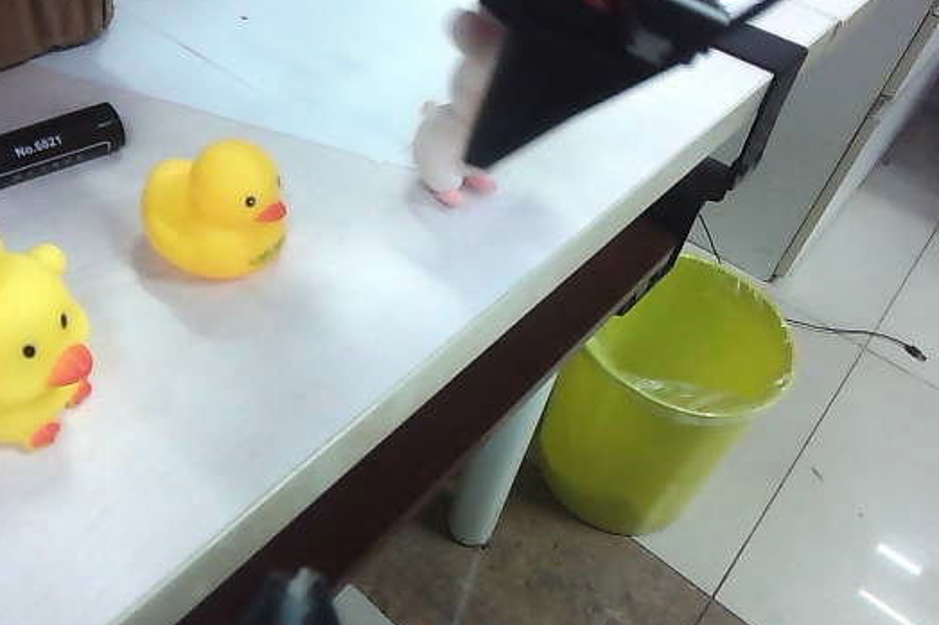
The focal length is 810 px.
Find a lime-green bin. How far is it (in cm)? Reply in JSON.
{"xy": [670, 426], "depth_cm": 83.5}
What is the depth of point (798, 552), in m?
1.00
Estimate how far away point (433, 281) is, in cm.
28.1
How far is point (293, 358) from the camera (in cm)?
24.9
